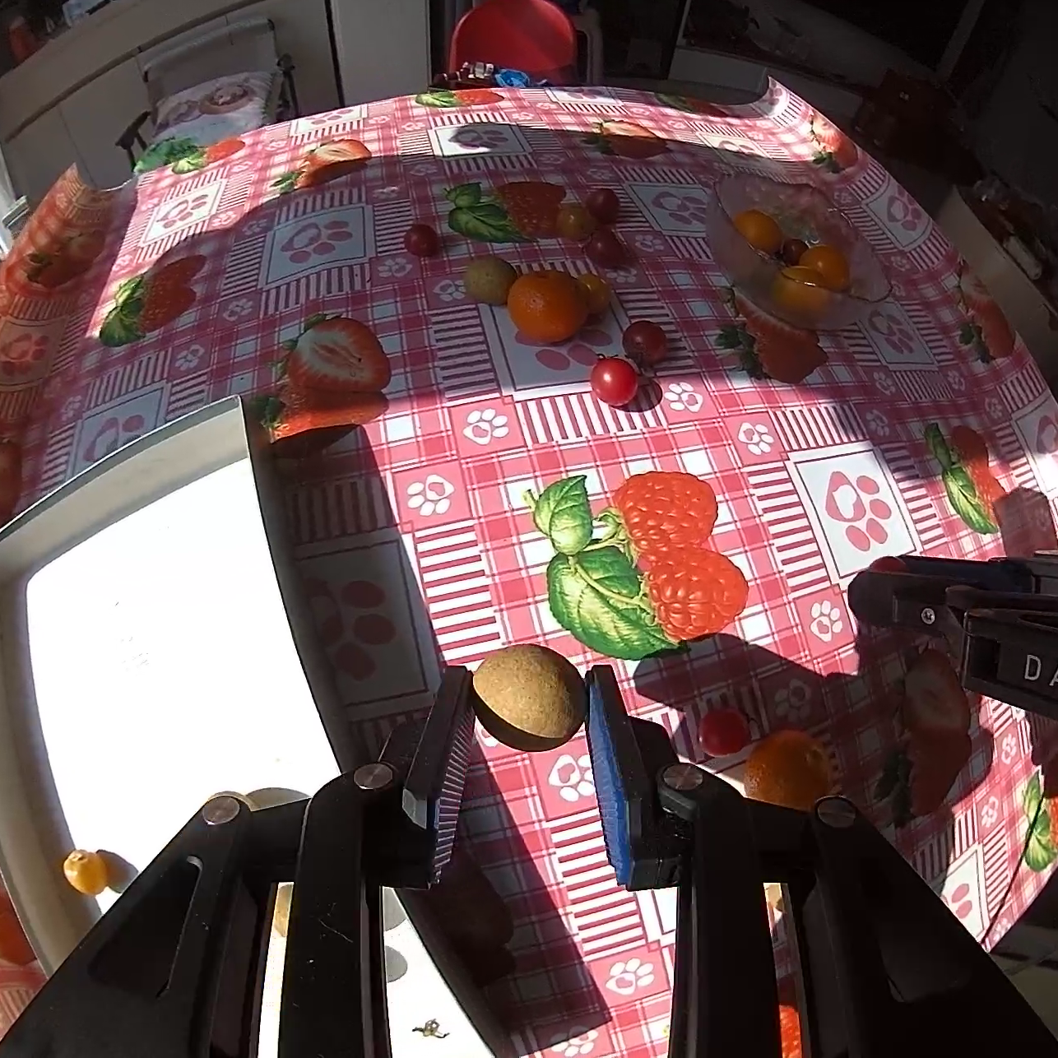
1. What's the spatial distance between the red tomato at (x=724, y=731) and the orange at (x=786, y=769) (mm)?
29 mm
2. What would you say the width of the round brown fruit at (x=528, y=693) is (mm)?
25 mm
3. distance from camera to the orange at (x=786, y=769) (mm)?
154 mm
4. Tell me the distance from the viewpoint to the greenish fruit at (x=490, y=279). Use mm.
227 mm
